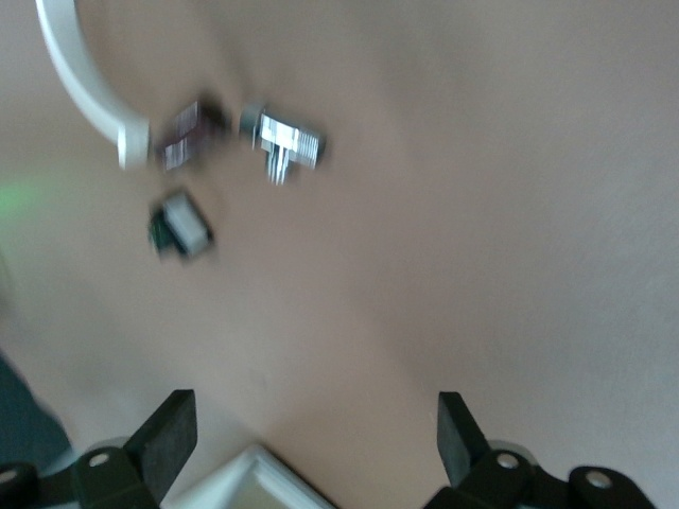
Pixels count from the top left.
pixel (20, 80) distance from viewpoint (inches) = 14.1
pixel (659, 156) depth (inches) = 8.5
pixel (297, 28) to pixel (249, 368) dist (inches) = 12.6
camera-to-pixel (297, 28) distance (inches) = 10.0
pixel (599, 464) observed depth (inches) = 12.7
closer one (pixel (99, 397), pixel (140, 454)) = pixel (140, 454)
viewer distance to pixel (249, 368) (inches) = 16.9
